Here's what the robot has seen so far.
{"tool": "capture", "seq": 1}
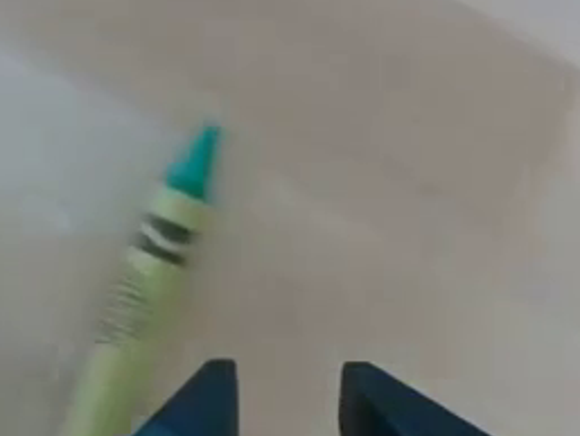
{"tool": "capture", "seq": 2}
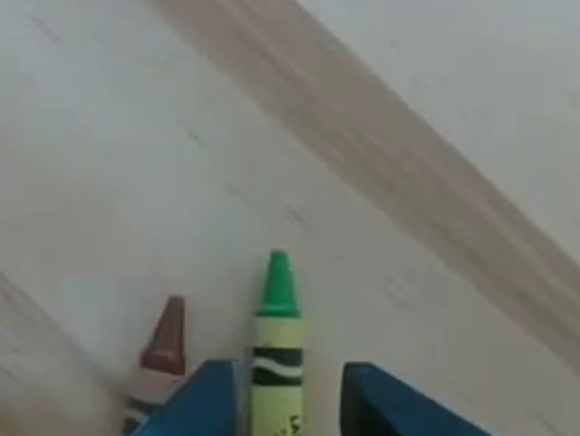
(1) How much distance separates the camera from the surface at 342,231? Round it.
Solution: approx. 14 centimetres
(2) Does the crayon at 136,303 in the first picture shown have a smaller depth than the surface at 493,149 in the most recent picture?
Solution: yes
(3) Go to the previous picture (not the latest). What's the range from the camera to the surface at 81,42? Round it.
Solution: approx. 13 centimetres
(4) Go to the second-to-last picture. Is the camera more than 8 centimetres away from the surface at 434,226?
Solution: yes
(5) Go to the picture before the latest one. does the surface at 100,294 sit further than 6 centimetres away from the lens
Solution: yes
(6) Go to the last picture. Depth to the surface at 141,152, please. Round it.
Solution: approx. 14 centimetres
